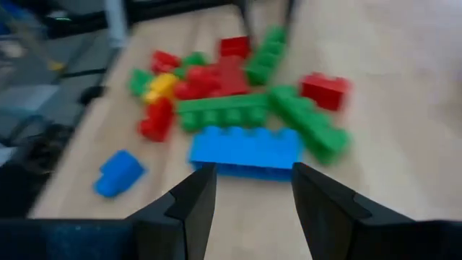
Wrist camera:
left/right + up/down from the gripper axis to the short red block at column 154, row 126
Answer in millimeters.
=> Left: 119 mm / down: 51 mm
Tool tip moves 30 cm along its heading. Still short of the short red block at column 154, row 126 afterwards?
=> No
